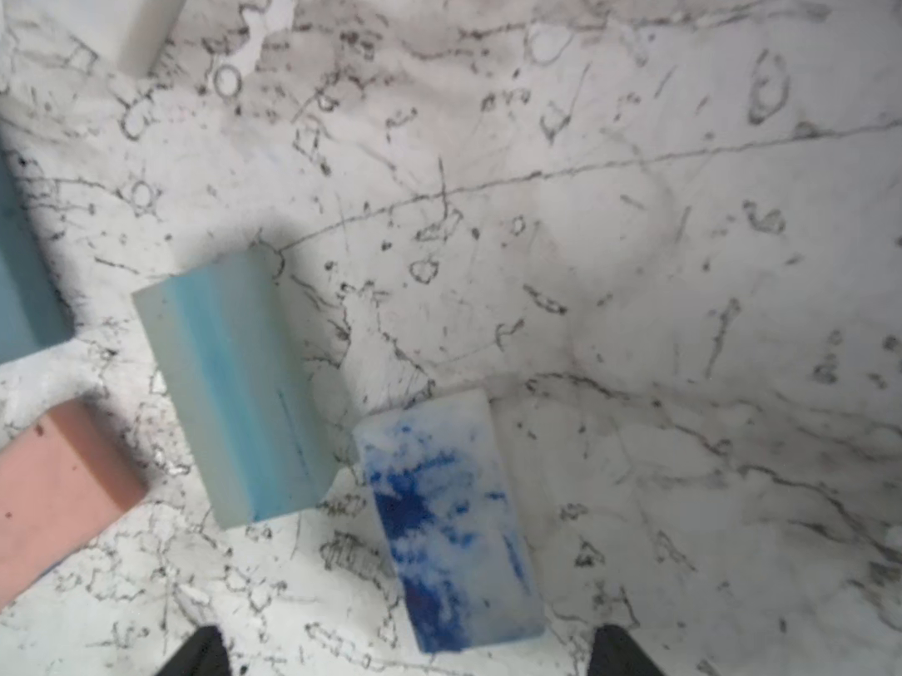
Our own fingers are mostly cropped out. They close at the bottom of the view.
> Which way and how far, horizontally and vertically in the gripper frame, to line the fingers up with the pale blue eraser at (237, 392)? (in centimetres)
Move the gripper 3.2 centimetres left and 3.7 centimetres up.
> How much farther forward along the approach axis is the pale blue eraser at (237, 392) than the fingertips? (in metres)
0.024 metres more.
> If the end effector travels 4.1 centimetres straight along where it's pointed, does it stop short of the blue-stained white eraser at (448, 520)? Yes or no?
No
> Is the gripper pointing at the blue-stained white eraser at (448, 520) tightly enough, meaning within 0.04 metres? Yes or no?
Yes
